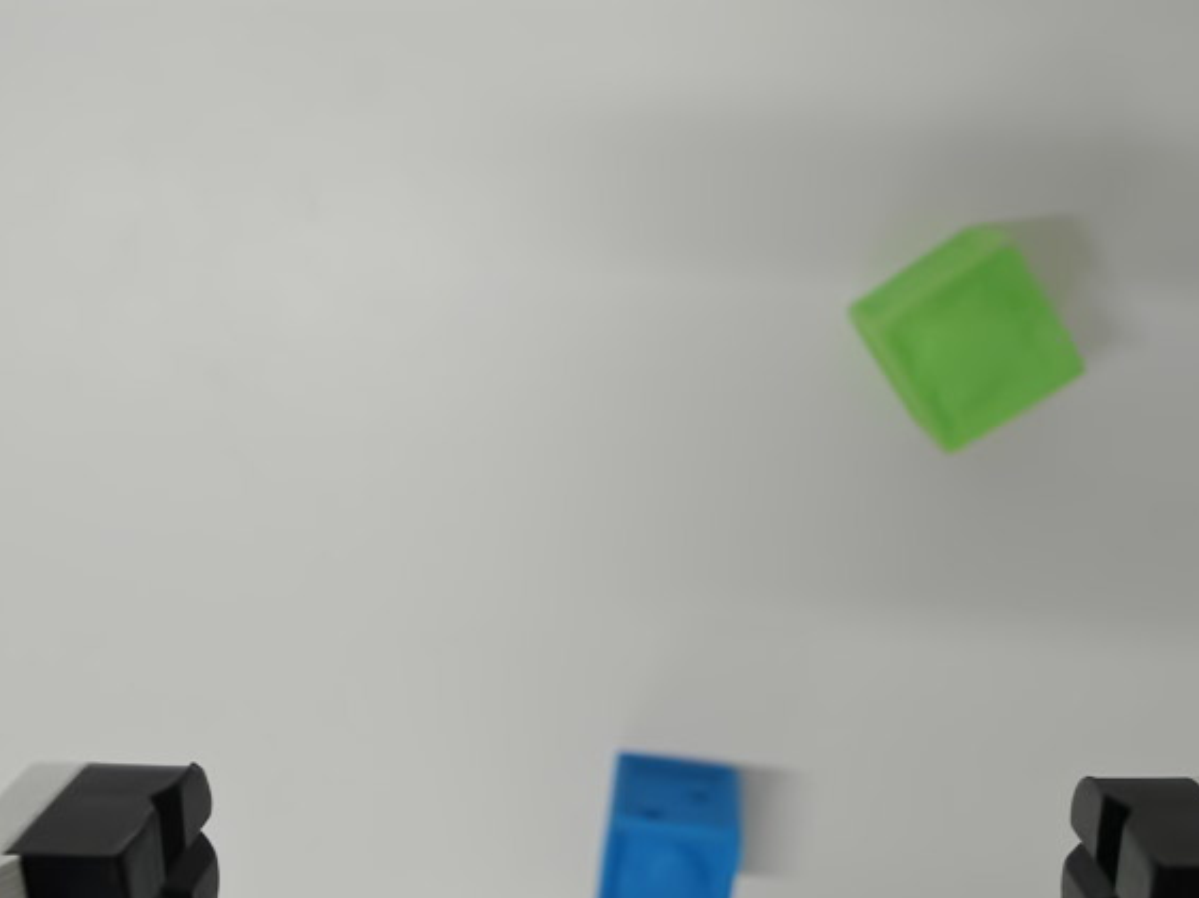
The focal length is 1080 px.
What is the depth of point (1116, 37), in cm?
39.1
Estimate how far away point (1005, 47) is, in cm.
39.3
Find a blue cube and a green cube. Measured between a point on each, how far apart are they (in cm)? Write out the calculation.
Blue cube: pixel (673, 847), depth ≈ 43.6 cm
Green cube: pixel (965, 340), depth ≈ 37.4 cm
Gap in the image plane ≈ 21.9 cm
Depth gap = 43.6 − 37.4 = 6.2 cm
Straight-line distance = √(gap in the image plane² + depth gap²) = √(21.9² + 6.2²) = 22.8 cm
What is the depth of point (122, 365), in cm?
43.2
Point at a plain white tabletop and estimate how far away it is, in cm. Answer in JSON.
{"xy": [391, 425], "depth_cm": 43.6}
